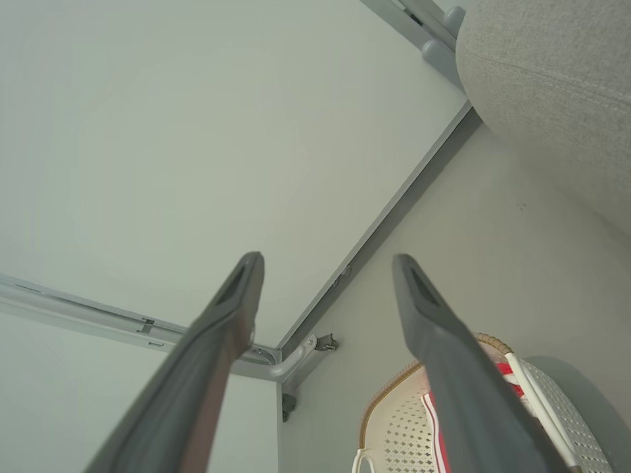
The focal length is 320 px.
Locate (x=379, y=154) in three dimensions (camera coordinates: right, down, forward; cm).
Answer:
(14.9, -19.0, 74.8)

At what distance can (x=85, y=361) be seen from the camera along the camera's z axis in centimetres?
72.7

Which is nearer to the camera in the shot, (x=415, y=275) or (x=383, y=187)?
(x=415, y=275)

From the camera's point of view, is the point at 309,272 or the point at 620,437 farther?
the point at 309,272

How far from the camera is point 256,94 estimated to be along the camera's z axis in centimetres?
65.0

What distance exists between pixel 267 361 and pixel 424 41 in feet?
3.179

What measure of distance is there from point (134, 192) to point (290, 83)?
1.402ft

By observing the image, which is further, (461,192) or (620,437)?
(461,192)

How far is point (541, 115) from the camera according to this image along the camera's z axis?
0.255 m

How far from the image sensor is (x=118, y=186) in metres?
0.719

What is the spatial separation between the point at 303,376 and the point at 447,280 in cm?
58.2

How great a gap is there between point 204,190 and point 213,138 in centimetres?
12.7

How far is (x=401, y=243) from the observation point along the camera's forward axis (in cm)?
83.9

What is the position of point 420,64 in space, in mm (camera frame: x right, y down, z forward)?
(214, -350, 650)

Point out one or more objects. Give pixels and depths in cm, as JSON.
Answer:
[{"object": "basket", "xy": [401, 427], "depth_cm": 51.6}]

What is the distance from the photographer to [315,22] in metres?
0.591

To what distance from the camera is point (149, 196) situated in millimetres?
740

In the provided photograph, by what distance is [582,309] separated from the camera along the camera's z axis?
43.4 cm
